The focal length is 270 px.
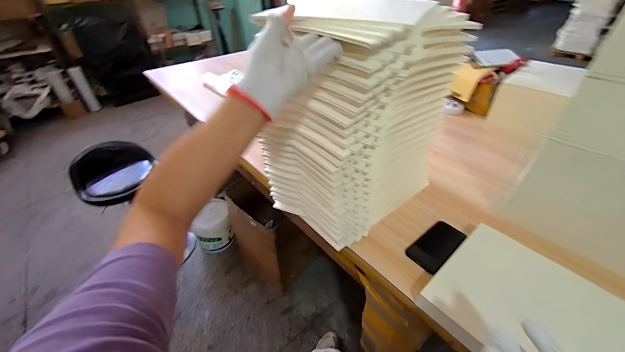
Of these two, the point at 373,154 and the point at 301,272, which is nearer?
the point at 373,154

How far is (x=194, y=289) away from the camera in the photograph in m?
1.338

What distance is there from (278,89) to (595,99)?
55.6 centimetres

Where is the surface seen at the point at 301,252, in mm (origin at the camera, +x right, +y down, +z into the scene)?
(-57, 383, 1342)

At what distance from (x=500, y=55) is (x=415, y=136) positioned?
784 millimetres

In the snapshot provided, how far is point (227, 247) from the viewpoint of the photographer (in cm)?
152.3

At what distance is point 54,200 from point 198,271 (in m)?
1.323

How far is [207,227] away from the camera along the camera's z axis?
1.431 metres

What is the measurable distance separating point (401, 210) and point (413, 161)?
0.134m

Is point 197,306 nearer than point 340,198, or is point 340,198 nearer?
point 340,198

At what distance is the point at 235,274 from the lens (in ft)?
4.688

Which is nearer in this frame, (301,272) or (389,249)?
(389,249)

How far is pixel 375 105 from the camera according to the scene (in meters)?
0.422

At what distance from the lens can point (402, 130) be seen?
0.560 meters

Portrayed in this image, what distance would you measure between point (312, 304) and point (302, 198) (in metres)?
0.878

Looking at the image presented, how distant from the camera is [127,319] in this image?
0.701 feet

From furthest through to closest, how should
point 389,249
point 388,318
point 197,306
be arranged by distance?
point 197,306 → point 388,318 → point 389,249

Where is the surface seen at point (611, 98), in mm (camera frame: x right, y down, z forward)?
(507, -131, 452)

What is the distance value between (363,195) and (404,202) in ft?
0.789

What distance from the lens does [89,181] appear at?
1.152 m

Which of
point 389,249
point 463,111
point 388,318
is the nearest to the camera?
point 389,249

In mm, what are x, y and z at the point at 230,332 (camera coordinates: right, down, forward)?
(-366, 698, 1195)

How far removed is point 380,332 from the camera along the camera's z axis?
2.438 feet
